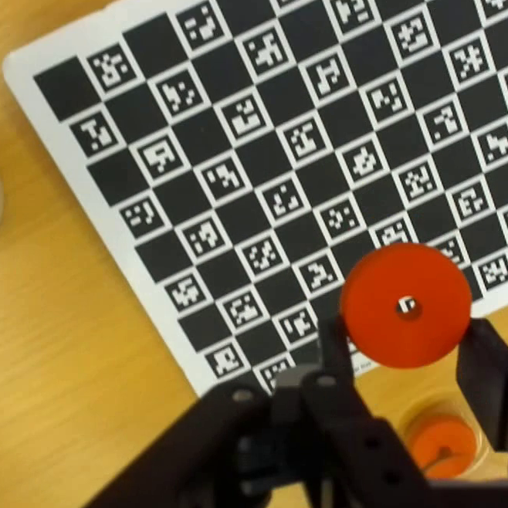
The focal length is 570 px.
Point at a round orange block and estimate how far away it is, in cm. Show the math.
Position in the image: (405, 290)
Edge pixels: (346, 326), (468, 284)
Size in pixels = sqrt((468 - 346)^2 + (326 - 284)^2) = 129 px
Actual size ≈ 3.6 cm
Distance from the camera = focal length * actual size / size in pixels = 570 * 3.6 / 129 = 15.9 cm
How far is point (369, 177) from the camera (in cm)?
25.9
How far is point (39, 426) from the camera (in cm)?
28.6
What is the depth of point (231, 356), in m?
0.28
